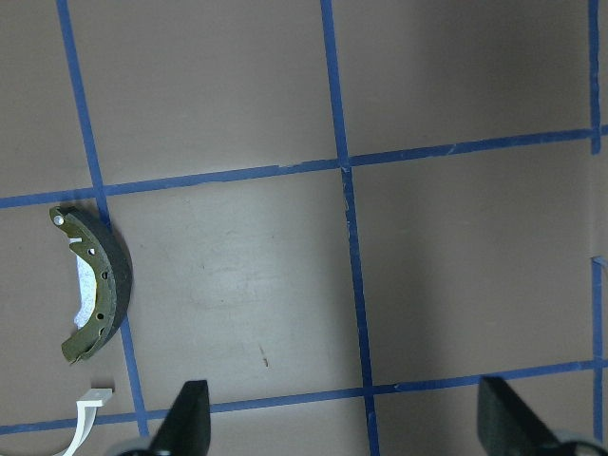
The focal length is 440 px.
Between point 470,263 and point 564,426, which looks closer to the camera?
point 470,263

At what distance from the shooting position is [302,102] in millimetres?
416

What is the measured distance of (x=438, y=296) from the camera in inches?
17.59

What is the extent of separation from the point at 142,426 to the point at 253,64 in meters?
0.389

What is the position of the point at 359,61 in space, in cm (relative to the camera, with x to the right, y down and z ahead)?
(4.9, -15.7, 41.1)

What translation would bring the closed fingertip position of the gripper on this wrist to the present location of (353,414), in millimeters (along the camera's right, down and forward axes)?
(38, 139, 307)

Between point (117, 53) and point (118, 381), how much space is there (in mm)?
327

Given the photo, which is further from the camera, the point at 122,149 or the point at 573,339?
the point at 573,339

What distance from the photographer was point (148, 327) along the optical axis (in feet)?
1.479

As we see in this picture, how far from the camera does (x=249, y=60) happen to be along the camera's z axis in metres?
0.410

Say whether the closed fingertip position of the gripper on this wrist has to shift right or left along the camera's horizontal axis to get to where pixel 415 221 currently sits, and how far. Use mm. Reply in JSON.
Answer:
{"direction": "right", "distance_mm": 95}

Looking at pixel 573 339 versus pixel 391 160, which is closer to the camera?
pixel 391 160

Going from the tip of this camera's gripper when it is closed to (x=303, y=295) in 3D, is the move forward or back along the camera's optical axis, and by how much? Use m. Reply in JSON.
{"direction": "forward", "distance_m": 0.286}

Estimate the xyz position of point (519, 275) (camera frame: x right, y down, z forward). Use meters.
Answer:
(0.214, 0.046, 0.443)

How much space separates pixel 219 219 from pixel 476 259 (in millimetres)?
258

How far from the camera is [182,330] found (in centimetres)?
45.2

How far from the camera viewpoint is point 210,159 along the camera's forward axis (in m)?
0.424

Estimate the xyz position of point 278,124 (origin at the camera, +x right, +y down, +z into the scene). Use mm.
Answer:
(-26, -100, 419)

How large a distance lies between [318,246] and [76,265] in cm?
24.3

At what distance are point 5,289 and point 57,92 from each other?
8.04 inches

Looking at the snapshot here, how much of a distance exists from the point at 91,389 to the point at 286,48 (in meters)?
0.397

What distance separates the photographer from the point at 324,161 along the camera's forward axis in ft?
1.394

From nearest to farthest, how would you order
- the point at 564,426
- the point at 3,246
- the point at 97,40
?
the point at 97,40 → the point at 3,246 → the point at 564,426

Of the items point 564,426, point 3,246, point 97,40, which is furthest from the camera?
point 564,426

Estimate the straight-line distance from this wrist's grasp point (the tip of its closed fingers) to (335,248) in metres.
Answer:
0.281

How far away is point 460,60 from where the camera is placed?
16.16 inches

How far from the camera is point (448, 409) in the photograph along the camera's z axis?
18.37 inches
